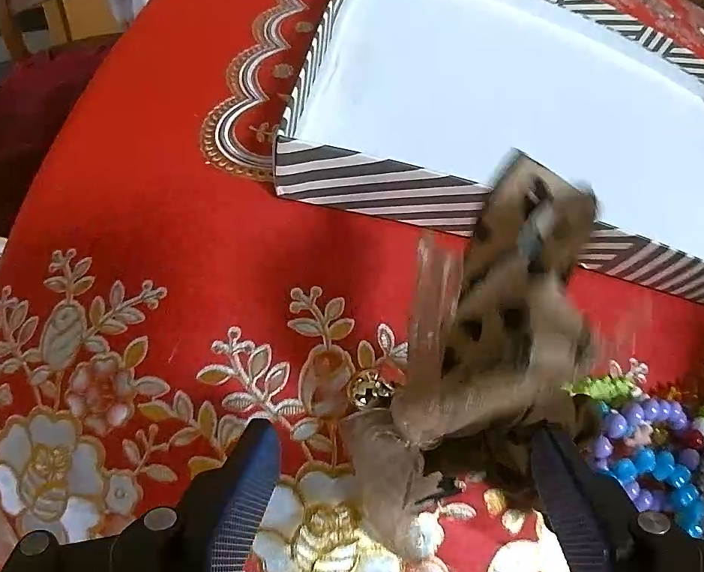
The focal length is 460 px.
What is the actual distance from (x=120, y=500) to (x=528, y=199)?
155 mm

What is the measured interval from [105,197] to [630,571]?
213 mm

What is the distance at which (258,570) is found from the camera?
5.00 inches

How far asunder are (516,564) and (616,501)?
0.087 m

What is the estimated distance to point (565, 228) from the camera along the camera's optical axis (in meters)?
0.101

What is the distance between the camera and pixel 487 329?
10.2 centimetres

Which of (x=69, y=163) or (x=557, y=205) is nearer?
(x=557, y=205)

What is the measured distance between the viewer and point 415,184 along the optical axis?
162 millimetres

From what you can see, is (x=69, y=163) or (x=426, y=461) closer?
(x=426, y=461)

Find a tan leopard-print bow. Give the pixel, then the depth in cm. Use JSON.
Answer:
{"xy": [501, 309], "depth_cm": 10.0}

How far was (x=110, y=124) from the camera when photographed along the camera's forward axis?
0.633ft

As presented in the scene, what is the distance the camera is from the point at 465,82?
9.16 inches

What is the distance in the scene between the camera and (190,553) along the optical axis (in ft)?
0.223

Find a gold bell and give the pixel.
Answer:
(369, 388)

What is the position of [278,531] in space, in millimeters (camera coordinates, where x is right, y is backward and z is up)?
(-26, -134, -78)

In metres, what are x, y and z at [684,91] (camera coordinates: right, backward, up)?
(0.274, -0.292, 0.173)

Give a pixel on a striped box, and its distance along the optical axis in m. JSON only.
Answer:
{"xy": [381, 186], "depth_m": 0.166}

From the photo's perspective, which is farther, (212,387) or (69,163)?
(69,163)

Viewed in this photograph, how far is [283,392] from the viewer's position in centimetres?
15.3

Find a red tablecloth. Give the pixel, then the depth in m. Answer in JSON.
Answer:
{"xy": [126, 250], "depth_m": 0.168}

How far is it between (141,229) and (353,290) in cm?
8.9
